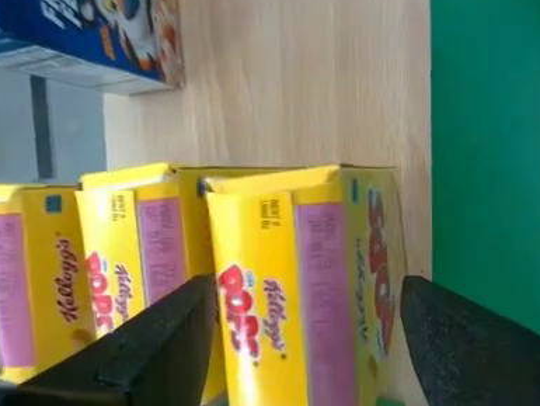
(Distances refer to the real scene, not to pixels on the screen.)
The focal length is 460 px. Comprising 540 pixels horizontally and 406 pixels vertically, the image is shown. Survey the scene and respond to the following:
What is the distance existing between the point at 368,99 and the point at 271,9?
0.072 metres

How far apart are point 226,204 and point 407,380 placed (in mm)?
164

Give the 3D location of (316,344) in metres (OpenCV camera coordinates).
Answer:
(0.012, 0.036, 0.115)

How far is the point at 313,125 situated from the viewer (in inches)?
9.50

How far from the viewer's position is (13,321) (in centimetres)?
15.8

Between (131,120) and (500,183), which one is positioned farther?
(500,183)

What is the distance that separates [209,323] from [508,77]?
1.060 ft

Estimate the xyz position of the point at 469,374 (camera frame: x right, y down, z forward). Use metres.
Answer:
(0.034, 0.029, 0.076)

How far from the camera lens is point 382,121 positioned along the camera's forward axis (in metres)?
0.228

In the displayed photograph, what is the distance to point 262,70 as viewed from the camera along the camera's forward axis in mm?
249

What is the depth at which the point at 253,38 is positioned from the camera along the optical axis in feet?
0.819

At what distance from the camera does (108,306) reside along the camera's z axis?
0.136m

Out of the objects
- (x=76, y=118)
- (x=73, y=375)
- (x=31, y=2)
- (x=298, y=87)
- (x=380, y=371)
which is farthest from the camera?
(x=76, y=118)

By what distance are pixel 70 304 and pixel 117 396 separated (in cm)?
13.5

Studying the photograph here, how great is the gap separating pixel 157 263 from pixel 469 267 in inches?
11.48

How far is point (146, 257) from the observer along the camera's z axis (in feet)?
0.432

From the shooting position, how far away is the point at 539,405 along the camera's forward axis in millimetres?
60

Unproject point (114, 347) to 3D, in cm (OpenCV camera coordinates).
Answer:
(-2.4, 2.2, 6.8)

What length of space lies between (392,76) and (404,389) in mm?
159

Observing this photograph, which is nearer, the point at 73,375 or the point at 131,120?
the point at 73,375

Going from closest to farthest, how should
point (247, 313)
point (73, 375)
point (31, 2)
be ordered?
point (73, 375) < point (247, 313) < point (31, 2)

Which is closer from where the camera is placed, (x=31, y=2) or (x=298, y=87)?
(x=31, y=2)

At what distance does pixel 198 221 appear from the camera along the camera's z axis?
5.28 inches
